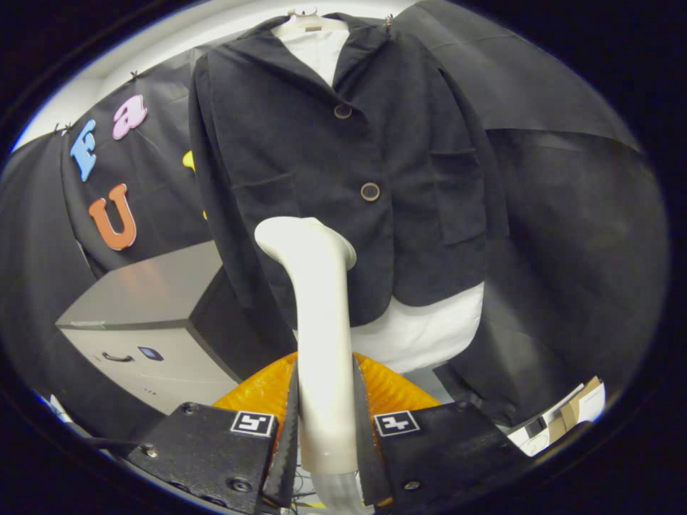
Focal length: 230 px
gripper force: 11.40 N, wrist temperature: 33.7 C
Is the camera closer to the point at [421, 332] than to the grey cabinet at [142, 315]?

nope

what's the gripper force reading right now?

the gripper force is 11.40 N.

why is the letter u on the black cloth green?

the letter u is actually orange, not green.

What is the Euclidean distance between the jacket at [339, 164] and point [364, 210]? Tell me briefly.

~0.073m

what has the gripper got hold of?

a white handheld device, likely a garment steamer

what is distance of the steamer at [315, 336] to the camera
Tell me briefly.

Looks like 0.119m.

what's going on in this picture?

a gripper is holding a white handheld device in front of a dark jacket on a hanger, with black cloth, colourful letters and a grey cabinet around it.

